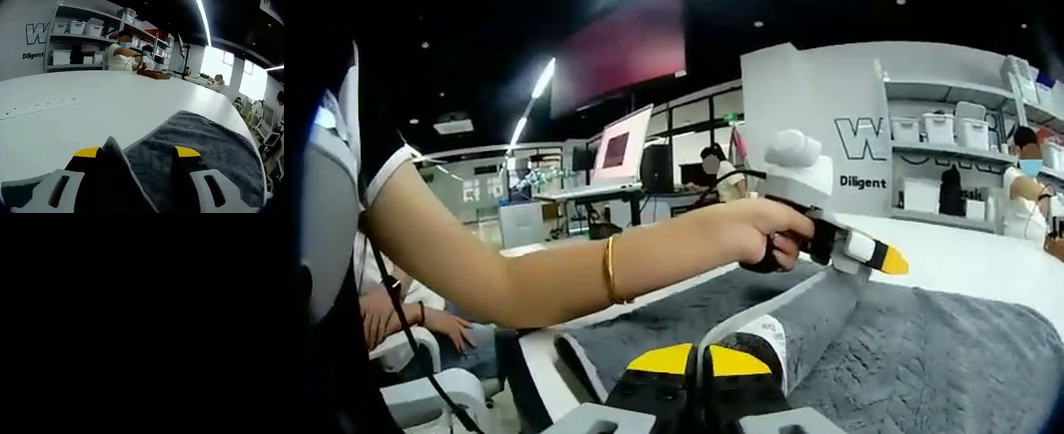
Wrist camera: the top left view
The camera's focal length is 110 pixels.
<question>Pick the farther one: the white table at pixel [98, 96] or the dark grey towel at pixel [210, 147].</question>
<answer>the white table</answer>
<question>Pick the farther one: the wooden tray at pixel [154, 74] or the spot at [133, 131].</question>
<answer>the wooden tray at pixel [154, 74]</answer>
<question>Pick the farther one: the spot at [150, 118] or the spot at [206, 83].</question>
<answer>the spot at [206, 83]</answer>
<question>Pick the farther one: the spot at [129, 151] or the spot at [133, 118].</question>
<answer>the spot at [133, 118]</answer>
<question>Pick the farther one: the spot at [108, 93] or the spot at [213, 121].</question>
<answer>the spot at [108, 93]</answer>
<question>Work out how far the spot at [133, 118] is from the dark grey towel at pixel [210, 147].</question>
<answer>195 mm</answer>
